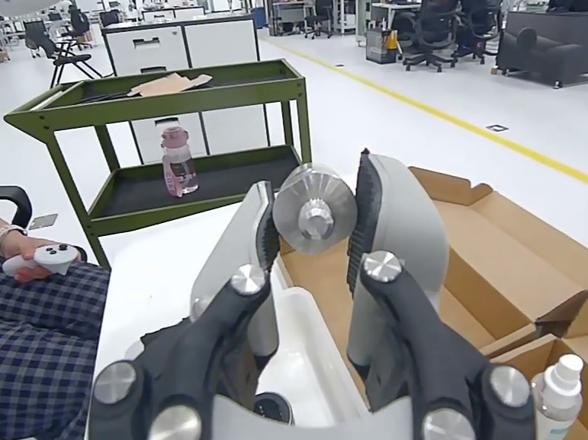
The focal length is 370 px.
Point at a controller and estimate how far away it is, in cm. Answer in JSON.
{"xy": [51, 256], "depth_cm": 62.5}
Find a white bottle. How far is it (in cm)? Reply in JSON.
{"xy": [556, 390], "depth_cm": 26.5}
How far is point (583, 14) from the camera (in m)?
3.034
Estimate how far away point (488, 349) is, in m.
0.352
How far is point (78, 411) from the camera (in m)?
0.525
